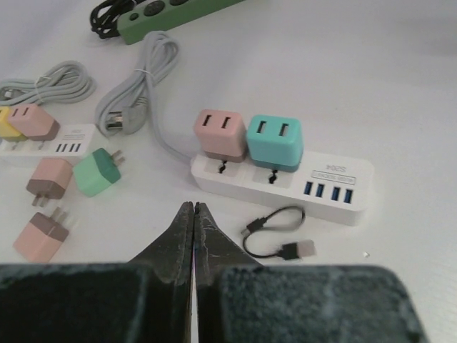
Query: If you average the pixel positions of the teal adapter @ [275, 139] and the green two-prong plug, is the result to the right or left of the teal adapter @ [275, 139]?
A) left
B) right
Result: A
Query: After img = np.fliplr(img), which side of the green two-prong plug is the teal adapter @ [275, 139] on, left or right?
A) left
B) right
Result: A
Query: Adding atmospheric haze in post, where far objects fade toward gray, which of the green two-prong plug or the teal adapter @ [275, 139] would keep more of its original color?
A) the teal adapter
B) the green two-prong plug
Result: A
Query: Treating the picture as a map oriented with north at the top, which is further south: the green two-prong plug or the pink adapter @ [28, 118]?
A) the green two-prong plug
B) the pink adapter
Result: A
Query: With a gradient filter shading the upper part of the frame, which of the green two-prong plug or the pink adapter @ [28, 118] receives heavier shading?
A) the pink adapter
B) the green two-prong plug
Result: A
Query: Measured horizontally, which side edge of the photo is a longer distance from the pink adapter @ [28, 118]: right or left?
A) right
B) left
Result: A
